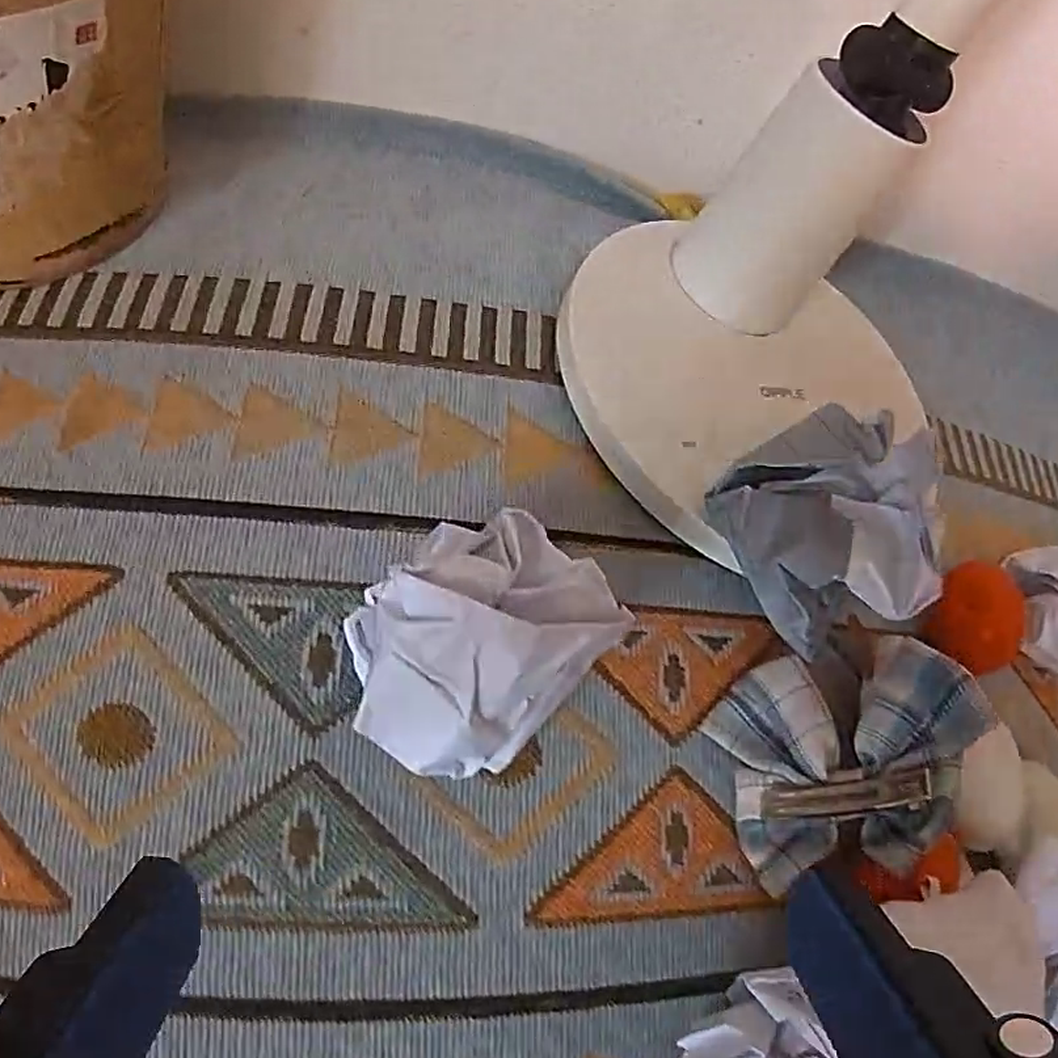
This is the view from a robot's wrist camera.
The crumpled white paper ball stays put; if you carried the pen holder at pixel 24,100 there, would you move it right or left across the image?
[A] left
[B] right
[B] right

Is the crumpled white paper ball too wide to go between the gripper's fingers at their full opening of 0.04 m?
[A] Yes
[B] No
[A] Yes

For the pen holder at pixel 24,100 to reach the crumpled white paper ball, which vertical direction in the image does it need to move?
[A] down
[B] up
[A] down

